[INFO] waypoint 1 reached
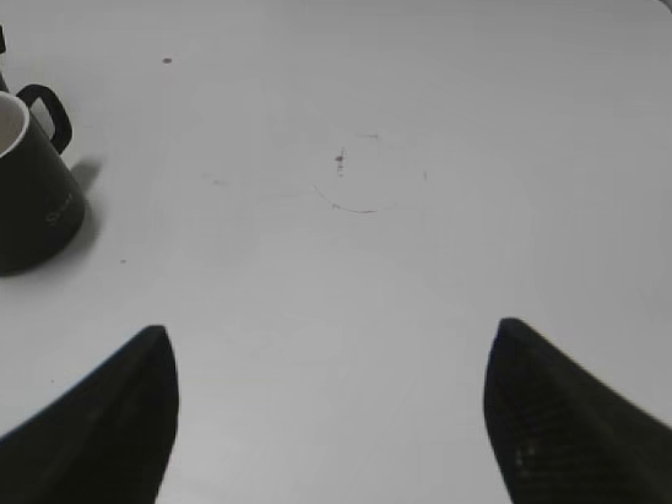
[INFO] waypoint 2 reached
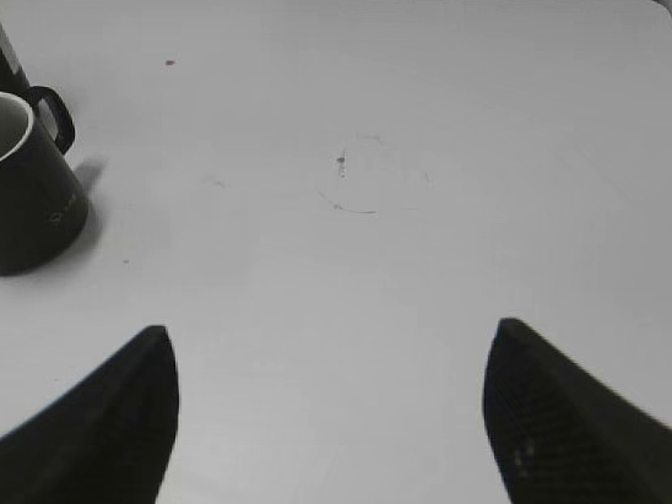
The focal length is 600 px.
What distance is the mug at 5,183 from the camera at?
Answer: Around 0.350 meters.
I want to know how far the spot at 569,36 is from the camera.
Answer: Around 0.568 meters.
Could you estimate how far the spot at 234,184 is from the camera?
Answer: Around 0.457 meters.
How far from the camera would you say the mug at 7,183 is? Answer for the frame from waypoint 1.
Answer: Around 0.351 meters.
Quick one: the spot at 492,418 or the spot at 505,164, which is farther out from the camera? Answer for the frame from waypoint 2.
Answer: The spot at 505,164.
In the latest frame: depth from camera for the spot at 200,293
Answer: Around 0.395 meters.
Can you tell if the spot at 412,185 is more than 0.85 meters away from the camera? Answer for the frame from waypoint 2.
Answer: Nope.
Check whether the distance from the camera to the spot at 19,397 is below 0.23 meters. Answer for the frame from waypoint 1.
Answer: Nope.
